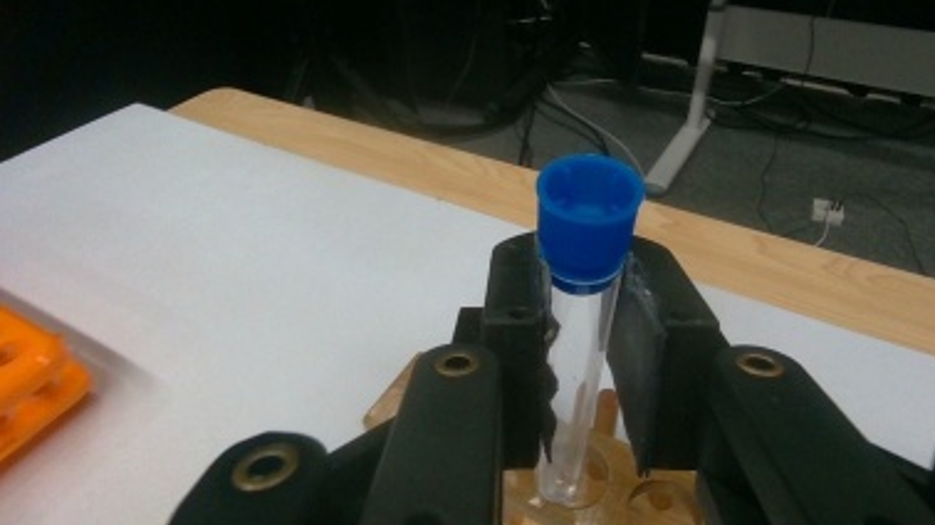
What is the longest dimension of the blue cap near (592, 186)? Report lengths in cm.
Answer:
2.0 centimetres
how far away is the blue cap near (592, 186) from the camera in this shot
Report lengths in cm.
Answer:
8.0 centimetres
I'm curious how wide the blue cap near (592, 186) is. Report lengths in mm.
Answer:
13 millimetres
